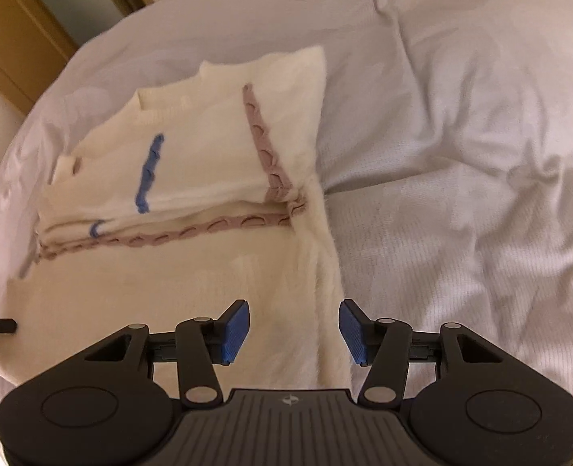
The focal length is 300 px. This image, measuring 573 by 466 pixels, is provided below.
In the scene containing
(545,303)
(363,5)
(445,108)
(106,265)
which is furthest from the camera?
(363,5)

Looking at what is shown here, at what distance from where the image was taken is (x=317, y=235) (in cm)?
21.0

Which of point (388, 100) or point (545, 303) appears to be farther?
point (388, 100)

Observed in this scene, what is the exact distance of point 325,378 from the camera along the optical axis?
6.06 inches

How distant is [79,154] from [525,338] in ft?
1.987

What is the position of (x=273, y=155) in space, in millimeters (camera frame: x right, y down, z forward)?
(-12, -68, 258)

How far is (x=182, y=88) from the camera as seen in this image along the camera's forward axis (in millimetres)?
386

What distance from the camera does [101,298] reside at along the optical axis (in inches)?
9.76

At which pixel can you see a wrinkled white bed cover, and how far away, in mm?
(475, 166), 198 mm

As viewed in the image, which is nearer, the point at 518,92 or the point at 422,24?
the point at 518,92

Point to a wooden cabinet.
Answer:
(8,42)

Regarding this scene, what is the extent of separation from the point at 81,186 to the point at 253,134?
28.2 cm

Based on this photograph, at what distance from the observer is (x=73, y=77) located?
2.145 ft

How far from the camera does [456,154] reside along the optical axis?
0.681ft

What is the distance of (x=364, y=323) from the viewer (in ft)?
0.322

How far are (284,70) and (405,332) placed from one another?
286 mm

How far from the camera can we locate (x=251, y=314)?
19.4 cm

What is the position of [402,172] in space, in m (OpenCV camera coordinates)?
(0.088, -0.047, 0.214)

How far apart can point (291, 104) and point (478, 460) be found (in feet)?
0.982
